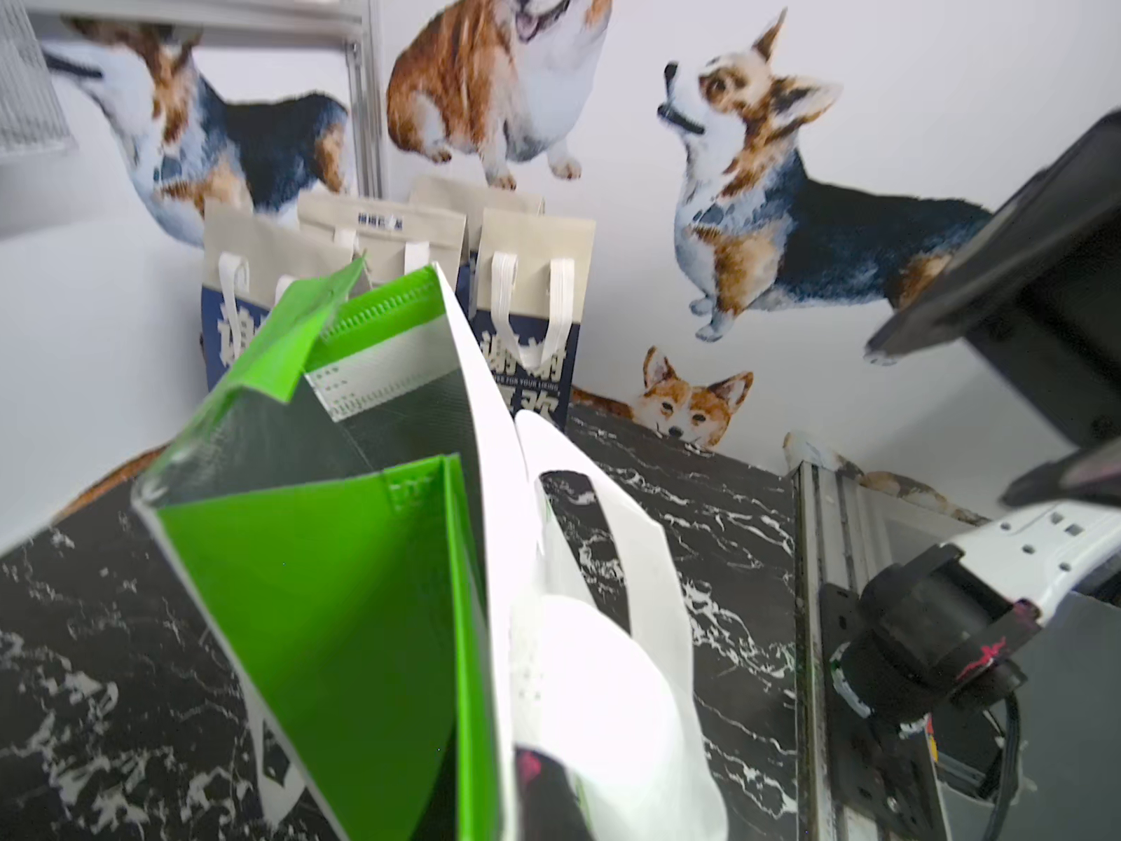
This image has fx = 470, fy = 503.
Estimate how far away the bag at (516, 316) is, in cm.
52.0
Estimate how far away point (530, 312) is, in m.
0.51
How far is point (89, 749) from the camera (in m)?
0.33
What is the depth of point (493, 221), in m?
0.49
